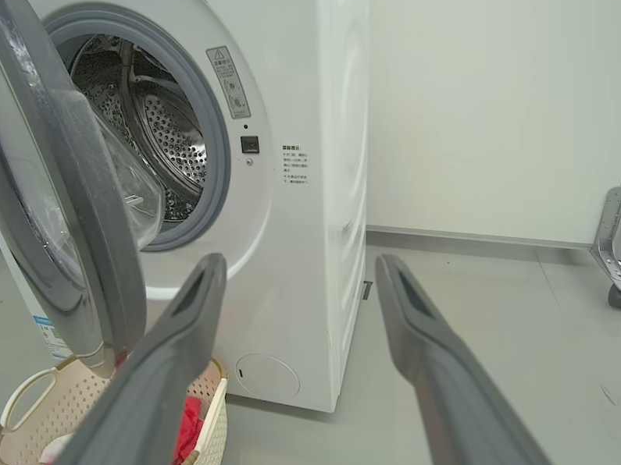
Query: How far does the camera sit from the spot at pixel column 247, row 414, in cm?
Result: 65.7 cm
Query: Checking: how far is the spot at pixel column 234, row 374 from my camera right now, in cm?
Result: 63.5 cm
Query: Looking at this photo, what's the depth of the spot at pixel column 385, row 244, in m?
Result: 1.218 m
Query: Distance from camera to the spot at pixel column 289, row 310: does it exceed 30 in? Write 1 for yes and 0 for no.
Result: 0
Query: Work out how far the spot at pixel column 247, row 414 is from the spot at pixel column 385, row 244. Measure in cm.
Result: 71.6 cm
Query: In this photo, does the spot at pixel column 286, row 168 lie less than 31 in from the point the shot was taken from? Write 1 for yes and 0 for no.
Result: 1
